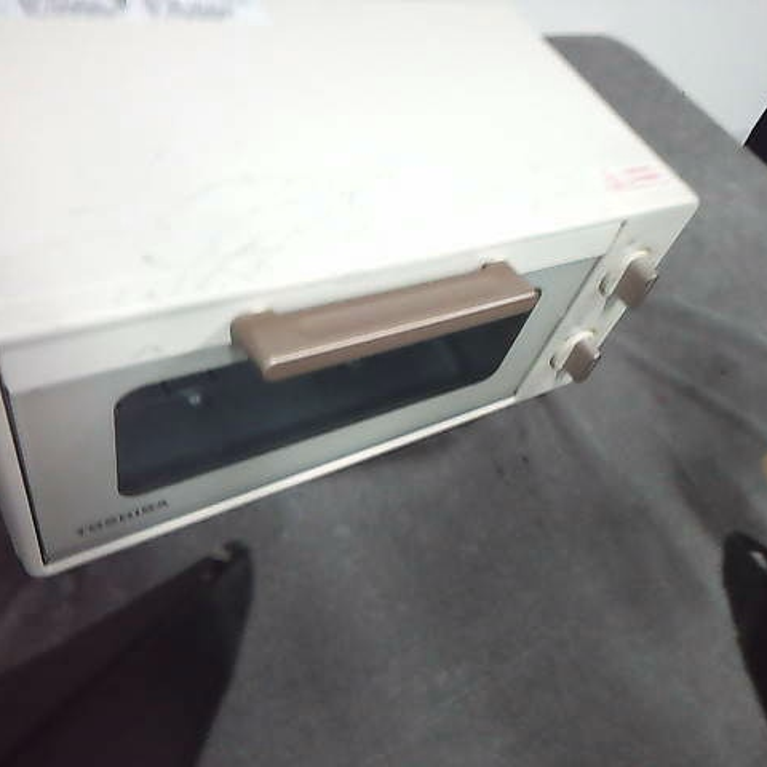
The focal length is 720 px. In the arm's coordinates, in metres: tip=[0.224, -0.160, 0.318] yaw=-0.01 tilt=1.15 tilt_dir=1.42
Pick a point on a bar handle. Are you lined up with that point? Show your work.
Bar handle: at (385, 317)
Where the gripper would land, going straight down: below the picture
Offset right in the picture ≈ -0.018 m
Offset up in the picture ≈ 0.160 m
Picture right, in the arm's axes = (cos(yaw), sin(yaw)) = (cos(-0.01), sin(-0.01)) = (1.000, -0.010)
Picture up, in the arm's axes = (-sin(yaw), cos(yaw)) = (0.010, 1.000)
Move = offset right × picture right + offset up × picture up = -0.018 × (1.000, -0.010) + 0.160 × (0.010, 1.000) = (-0.016, 0.160) m
Target = tip + move = (0.224, -0.160) + (-0.016, 0.160) = (0.208, 0.000) m
Distance to move = √((-0.016)² + 0.160²) = 0.161 m
Lined up (within 0.02 m)? 0.161 ≥ 0.02, so no
